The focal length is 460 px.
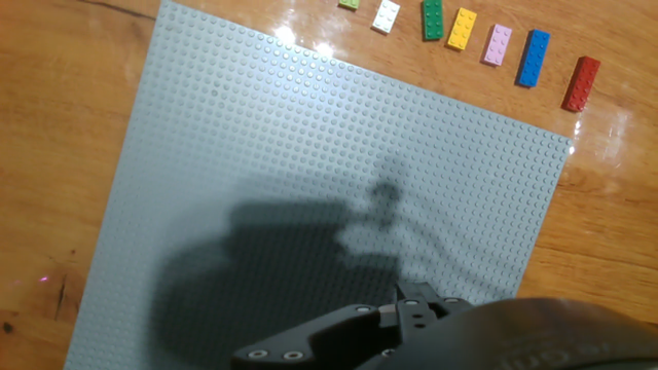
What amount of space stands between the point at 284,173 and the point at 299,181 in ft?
0.05

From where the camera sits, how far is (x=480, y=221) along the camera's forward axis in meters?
0.44

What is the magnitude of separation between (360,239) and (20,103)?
306mm

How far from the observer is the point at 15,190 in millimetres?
387

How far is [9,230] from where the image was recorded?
391 mm

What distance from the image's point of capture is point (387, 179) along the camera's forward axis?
1.382 feet

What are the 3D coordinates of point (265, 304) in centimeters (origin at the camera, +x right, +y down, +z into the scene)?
(-6.3, 10.7, 42.2)

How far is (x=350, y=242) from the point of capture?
16.68 inches

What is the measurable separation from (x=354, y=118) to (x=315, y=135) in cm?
3.8

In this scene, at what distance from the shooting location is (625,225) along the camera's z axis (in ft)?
1.51

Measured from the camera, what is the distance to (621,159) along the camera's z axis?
1.475 feet

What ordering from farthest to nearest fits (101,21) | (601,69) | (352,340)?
(601,69), (101,21), (352,340)

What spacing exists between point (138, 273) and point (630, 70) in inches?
19.17

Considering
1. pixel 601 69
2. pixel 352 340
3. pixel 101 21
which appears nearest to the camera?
pixel 352 340

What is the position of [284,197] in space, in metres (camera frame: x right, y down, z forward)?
(-0.046, 0.010, 0.412)

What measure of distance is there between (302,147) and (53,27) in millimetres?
220

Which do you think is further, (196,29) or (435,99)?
(435,99)

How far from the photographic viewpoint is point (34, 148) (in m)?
0.38

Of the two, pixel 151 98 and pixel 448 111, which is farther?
pixel 448 111

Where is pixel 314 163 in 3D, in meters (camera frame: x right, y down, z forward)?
(-0.019, -0.020, 0.411)

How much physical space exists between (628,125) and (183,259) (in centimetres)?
43.2

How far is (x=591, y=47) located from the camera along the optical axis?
0.43 metres

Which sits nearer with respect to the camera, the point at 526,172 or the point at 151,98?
the point at 151,98
